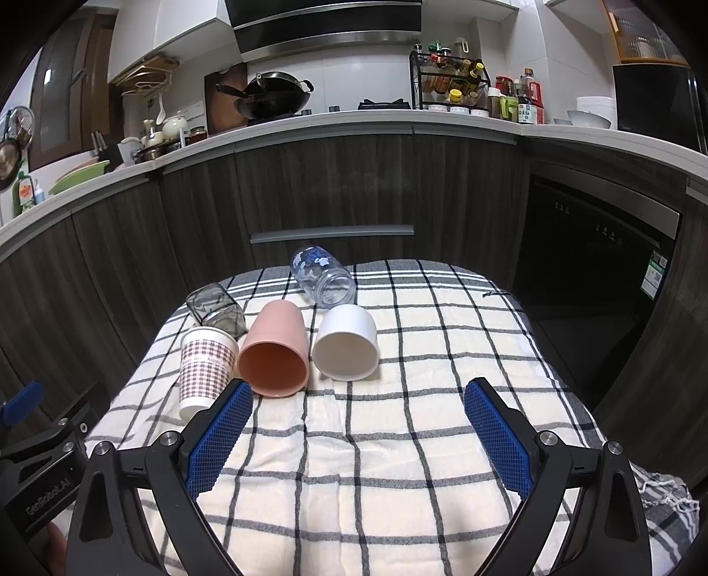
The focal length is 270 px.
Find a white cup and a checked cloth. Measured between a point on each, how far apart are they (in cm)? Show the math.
White cup: at (348, 348), depth ≈ 26.5 cm
Checked cloth: at (398, 443), depth ≈ 21.8 cm
Gap in the image plane ≈ 9.2 cm
Depth gap = 26.5 − 21.8 = 4.7 cm
Distance = √(gap in the image plane² + depth gap²) = √(9.2² + 4.7²) = 10.3 cm
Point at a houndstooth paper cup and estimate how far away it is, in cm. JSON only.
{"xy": [205, 363], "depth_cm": 23.4}
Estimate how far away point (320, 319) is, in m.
0.38
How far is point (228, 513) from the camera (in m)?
0.15
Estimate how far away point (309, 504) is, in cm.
17.0
